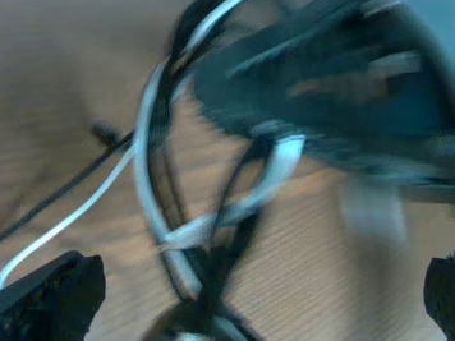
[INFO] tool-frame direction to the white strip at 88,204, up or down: down
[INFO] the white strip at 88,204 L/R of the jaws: left
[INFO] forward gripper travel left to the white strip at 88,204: 15 cm
